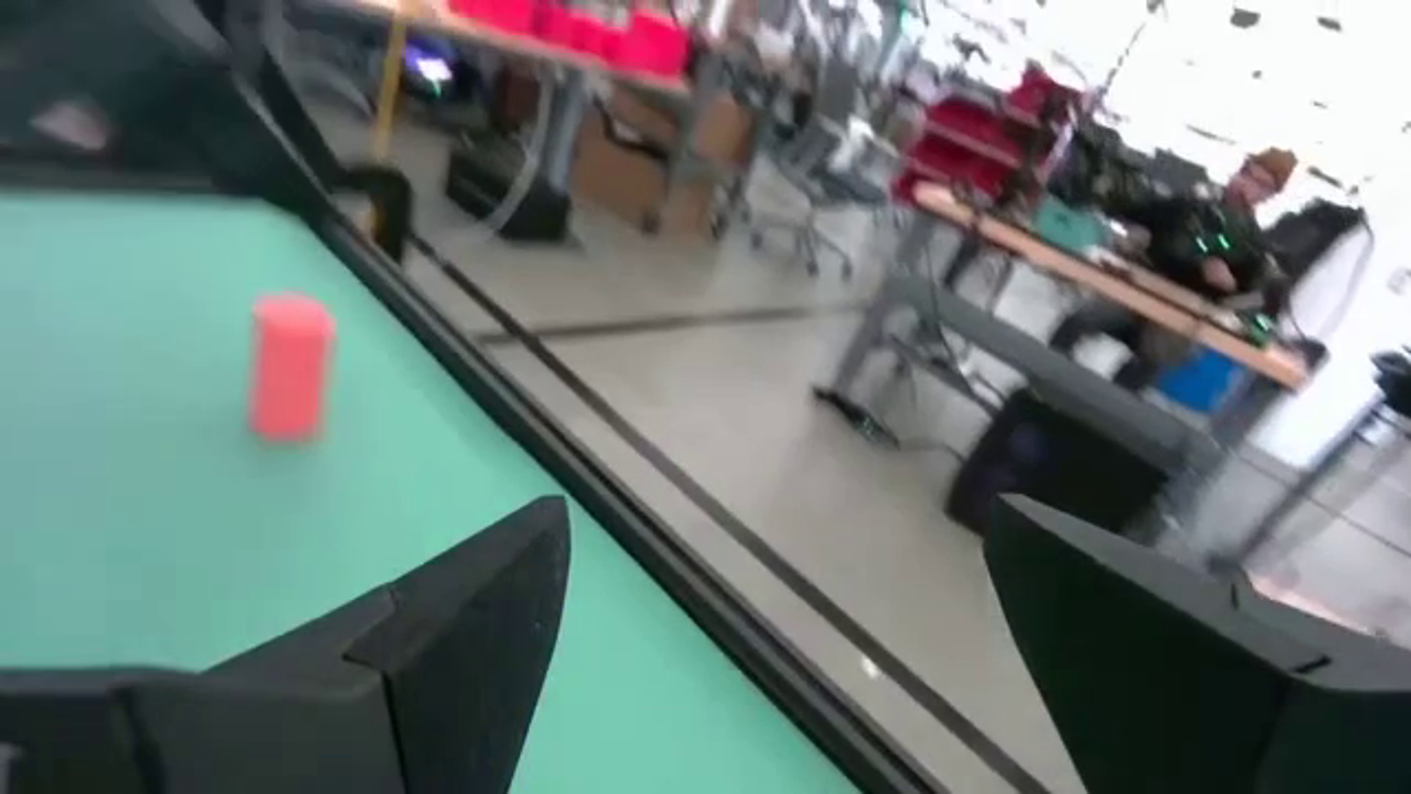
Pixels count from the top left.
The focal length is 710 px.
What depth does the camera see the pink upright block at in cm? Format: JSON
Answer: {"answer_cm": 30.8}
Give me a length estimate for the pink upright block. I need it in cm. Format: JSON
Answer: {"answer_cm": 6.7}
